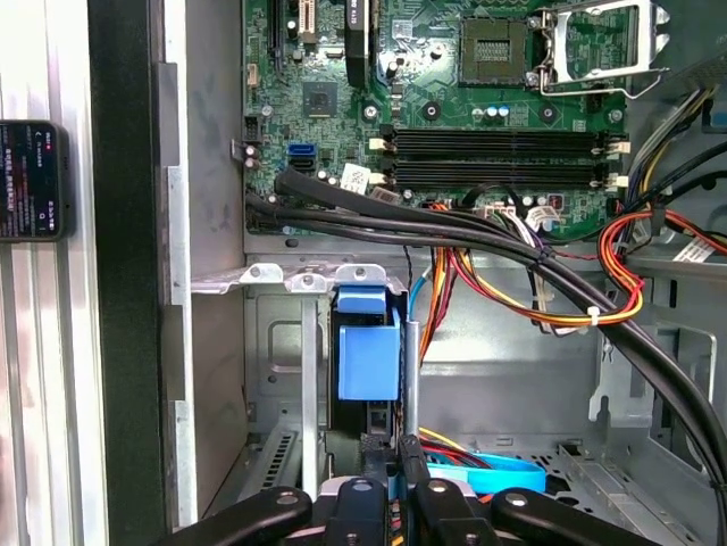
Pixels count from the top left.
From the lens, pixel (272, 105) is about twenty-nine centimetres away.
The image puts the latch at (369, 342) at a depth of sixteen centimetres.
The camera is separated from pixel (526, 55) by twenty-nine centimetres.
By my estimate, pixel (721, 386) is twenty-one centimetres from the camera.
